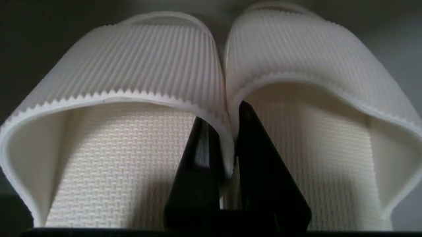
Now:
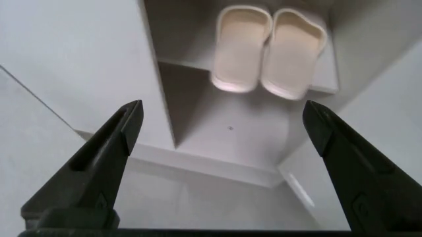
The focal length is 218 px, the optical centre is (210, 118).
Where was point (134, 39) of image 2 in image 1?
out of view
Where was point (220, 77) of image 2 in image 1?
out of view
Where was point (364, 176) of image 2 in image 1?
on the gripper
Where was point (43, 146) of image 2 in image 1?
out of view
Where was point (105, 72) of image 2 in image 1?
out of view
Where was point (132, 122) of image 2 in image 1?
on the gripper
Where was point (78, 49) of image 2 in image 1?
out of view
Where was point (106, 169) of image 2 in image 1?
on the gripper
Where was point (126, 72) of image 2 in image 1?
out of view
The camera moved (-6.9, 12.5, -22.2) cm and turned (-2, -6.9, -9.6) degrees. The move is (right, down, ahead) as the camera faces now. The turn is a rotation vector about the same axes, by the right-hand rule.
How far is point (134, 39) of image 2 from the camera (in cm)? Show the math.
Same point in image 1: out of view, so can't triangulate
Estimated depth ≈ 23.9 cm
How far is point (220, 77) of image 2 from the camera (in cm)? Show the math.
Same point in image 1: out of view, so can't triangulate
Estimated depth ≈ 31.8 cm
